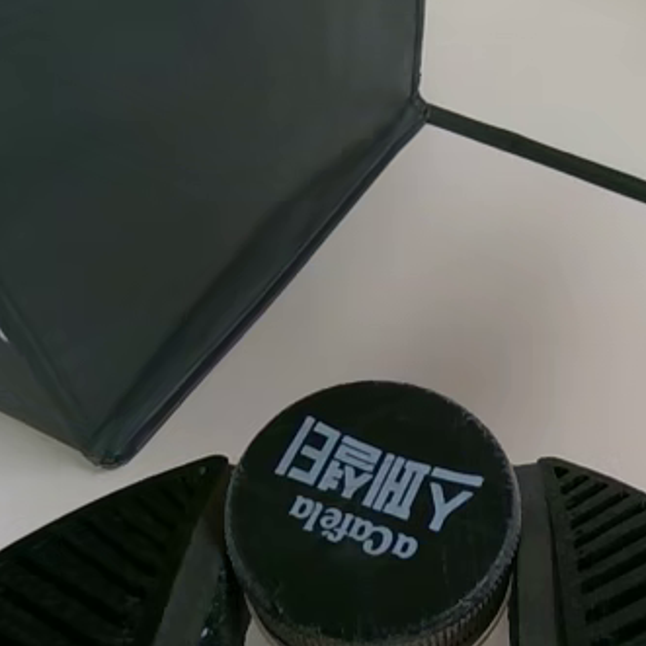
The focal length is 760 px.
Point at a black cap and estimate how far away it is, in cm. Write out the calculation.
Pixel: (371, 498)
Edge pixels: (227, 532), (518, 532)
Apparent size = 518 − 227 = 291 px
Actual size ≈ 3.9 cm
Distance = focal length × actual size ÷ apparent size = 760 × 3.9 ÷ 291 = 10.2 cm
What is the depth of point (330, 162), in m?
0.40
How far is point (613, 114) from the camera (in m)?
0.48
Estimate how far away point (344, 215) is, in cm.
42.1
